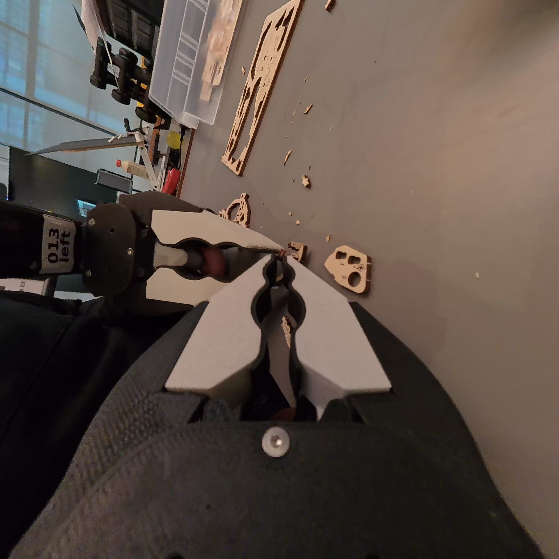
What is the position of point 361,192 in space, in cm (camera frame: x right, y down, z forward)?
(4.6, -4.9, 13.1)

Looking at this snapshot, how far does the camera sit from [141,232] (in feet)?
0.584

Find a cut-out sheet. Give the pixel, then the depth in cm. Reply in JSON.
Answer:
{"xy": [260, 81], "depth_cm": 27.4}

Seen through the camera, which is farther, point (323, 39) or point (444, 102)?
point (323, 39)

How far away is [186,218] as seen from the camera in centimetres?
16.9

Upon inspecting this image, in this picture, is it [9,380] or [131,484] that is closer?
[131,484]

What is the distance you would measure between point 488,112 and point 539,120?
1.7 centimetres

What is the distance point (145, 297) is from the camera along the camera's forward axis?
17.9 cm

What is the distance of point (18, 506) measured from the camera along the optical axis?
13.8 cm

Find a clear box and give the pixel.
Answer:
(193,57)

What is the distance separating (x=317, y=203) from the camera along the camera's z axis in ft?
0.525

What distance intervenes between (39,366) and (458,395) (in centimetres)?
28.2

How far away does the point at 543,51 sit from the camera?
0.255 feet

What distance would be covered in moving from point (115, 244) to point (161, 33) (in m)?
0.351

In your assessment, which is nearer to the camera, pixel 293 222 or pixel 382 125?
pixel 382 125

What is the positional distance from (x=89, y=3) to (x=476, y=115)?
742mm

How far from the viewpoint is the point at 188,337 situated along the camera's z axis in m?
0.079

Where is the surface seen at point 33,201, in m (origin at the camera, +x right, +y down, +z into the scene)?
(-2.833, -0.898, 2.696)

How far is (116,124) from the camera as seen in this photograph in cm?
390.8
